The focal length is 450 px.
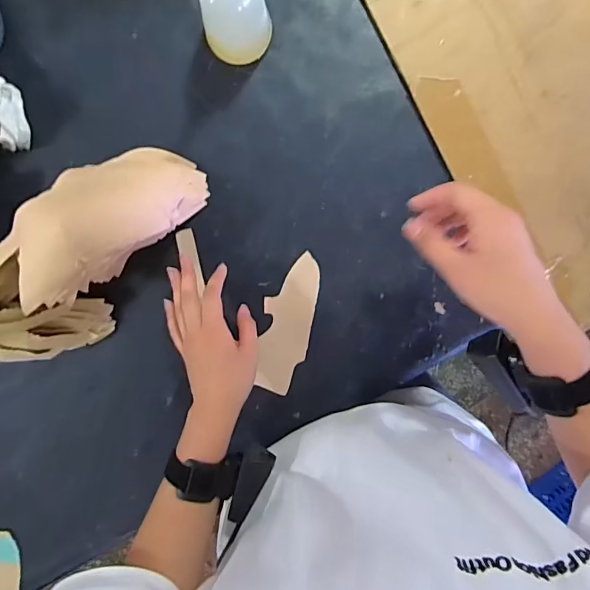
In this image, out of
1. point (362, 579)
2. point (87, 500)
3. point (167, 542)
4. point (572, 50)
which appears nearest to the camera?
point (362, 579)

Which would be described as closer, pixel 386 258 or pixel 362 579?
pixel 362 579

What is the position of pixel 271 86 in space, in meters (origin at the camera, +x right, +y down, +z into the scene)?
(-0.025, -0.220, 0.476)

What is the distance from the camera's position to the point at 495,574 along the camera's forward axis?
9.26 inches

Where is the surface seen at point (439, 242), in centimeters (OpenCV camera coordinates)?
(10.9, -3.9, 33.8)

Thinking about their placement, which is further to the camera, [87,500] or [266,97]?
[87,500]

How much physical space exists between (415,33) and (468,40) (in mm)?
56

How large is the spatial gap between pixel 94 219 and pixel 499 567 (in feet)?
1.21

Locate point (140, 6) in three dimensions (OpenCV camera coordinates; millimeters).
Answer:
(-161, -301, 471)

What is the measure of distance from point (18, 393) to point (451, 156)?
559 millimetres

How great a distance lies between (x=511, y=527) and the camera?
26.7 centimetres

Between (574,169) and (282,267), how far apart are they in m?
0.34

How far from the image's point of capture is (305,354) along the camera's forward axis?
20.48 inches

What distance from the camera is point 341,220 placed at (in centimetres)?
49.9

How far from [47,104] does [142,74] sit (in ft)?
0.34

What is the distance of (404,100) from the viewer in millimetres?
481

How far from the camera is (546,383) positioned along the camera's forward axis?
0.33 m

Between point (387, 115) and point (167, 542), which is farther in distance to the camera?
point (387, 115)

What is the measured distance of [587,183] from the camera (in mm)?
494

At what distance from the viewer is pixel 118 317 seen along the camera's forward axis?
1.674ft

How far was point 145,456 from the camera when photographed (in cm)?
53.5

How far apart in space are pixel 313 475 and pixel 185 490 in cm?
11.6

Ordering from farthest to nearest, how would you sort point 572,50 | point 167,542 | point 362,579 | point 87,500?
1. point 87,500
2. point 572,50
3. point 167,542
4. point 362,579
